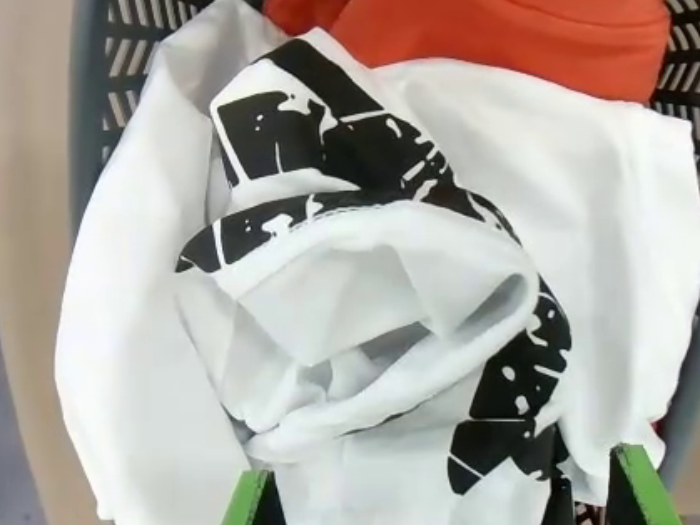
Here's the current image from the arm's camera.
Point (254, 254) is how far from the camera? Roughly is fine.
About 14cm
How far is point (25, 149) from where the picture was taken? Roughly is fine.
About 32cm
How far off is point (593, 410) from whoever took this picture? Roughly is fine.
About 18cm
Please estimate how far point (124, 271) lies from point (25, 149). Roughly is fine.
About 20cm
Is distance camera to point (522, 366) smaller than 20cm?
Yes
Can you tell how much farther the camera is from point (124, 271) than from point (405, 310)? Roughly is fine.
About 4cm
the depth at point (695, 382)? Roughly is fine.
About 18cm
